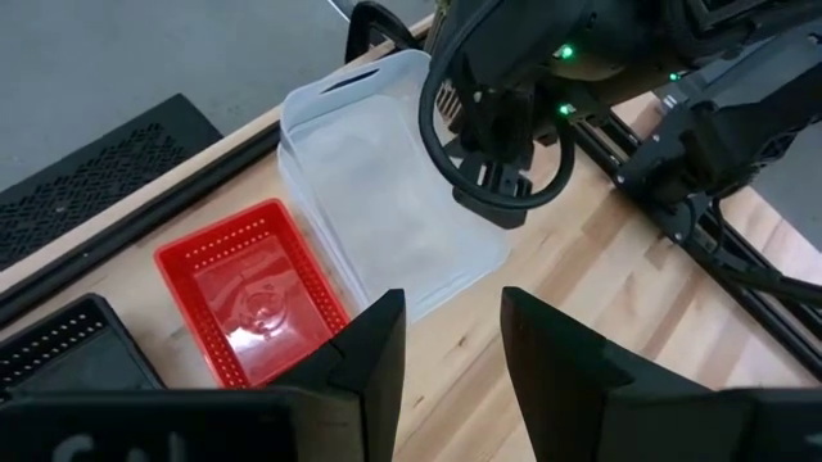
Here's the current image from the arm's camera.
Work out how far the gripper fingertips are from the black basket seen at (75, 352). (in centimeters) Leave out the unit.
=> 40.8
I need to line up with the red basket seen at (258, 303). How far sideways (centimeters)?
=> left: 16.5
How much farther forward along the gripper's pointing direction is the red basket seen at (258, 303) than the fingertips (centimeters)? Leave out the unit.
=> 26.6
